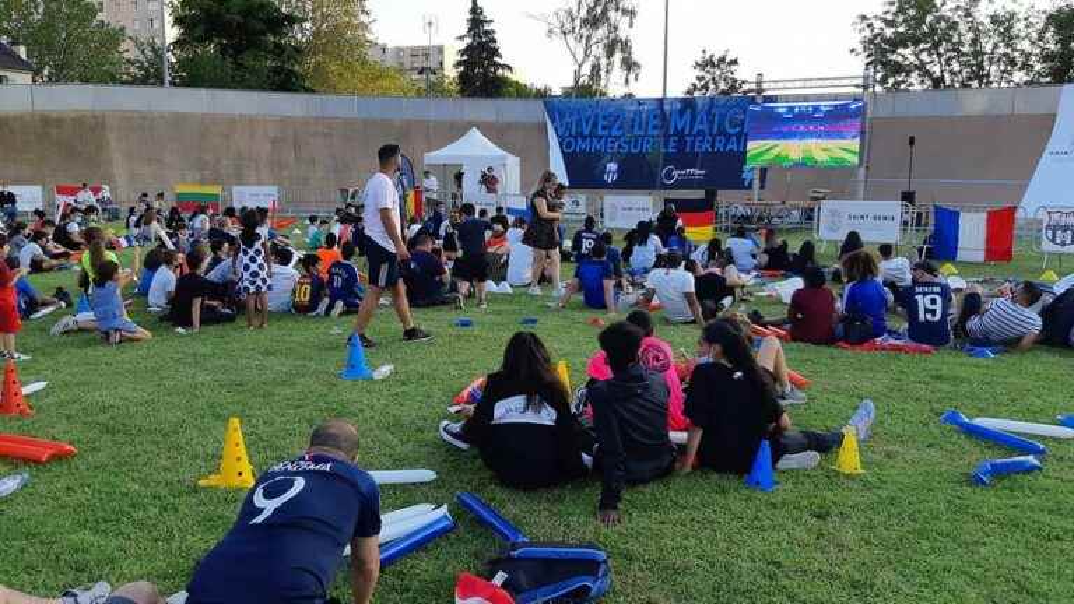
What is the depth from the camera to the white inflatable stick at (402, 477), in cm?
477.0
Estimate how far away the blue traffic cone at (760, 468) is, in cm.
470.3
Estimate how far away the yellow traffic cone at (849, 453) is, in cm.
496.1
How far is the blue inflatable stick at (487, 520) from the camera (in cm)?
421.1
